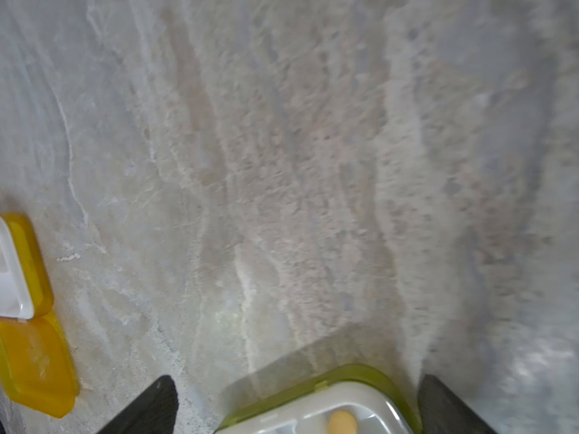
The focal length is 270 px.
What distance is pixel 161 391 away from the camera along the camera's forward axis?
0.080 metres

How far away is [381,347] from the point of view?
9.8cm

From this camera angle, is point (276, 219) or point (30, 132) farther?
point (30, 132)

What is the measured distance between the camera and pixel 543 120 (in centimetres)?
7.4

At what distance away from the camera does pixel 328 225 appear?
3.95 inches

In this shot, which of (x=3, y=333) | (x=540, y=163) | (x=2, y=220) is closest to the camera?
(x=540, y=163)

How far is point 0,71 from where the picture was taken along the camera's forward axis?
0.562ft

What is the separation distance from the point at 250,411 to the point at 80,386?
15.9 centimetres

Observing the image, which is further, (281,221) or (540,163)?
(281,221)

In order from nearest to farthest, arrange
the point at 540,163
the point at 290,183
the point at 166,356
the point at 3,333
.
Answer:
1. the point at 540,163
2. the point at 290,183
3. the point at 166,356
4. the point at 3,333

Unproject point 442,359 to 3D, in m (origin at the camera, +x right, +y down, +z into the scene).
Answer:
(0.054, 0.047, 0.090)

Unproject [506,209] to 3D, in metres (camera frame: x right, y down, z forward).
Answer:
(0.065, -0.002, 0.079)

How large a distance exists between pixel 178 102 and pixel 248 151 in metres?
0.041

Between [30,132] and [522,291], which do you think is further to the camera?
[30,132]

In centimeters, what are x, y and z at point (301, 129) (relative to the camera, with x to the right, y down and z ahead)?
(0.4, -2.9, 10.0)

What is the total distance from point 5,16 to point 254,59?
166 mm

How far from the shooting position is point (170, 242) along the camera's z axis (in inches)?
5.32

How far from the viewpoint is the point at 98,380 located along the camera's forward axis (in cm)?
18.5

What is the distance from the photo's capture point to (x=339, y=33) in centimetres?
9.1

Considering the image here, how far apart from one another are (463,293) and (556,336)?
0.088 ft

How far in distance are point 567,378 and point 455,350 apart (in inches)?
1.18

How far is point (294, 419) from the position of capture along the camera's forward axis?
0.104 meters

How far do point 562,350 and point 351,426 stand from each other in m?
0.075
